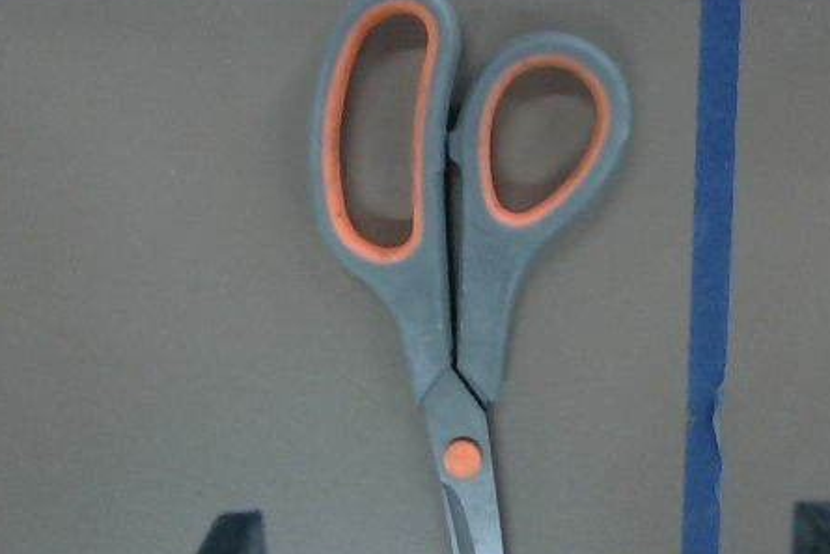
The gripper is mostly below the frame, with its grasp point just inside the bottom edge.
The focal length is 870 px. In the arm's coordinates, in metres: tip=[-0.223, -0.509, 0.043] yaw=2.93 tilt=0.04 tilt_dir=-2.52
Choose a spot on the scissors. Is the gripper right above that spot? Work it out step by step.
Scissors: at (457, 364)
Where the gripper would land: (499, 417)
Error right in the image ≈ -0.011 m
Error up in the image ≈ 0.016 m
Image right, in the arm's axes = (cos(yaw), sin(yaw)) = (cos(2.93), sin(2.93)) = (-0.978, 0.210)
Image up, in the arm's axes = (-sin(yaw), cos(yaw)) = (-0.210, -0.978)
Move = error right × image right + error up × image up = -0.011 × (-0.978, 0.210) + 0.016 × (-0.210, -0.978) = (0.007, -0.018) m
New position = tip + move = (-0.223, -0.509) + (0.007, -0.018) = (-0.216, -0.527) m
Distance to move = √(0.007² + (-0.018)²) = 0.019 m
Lined up (within 0.02 m)? 0.019 < 0.02, so yes
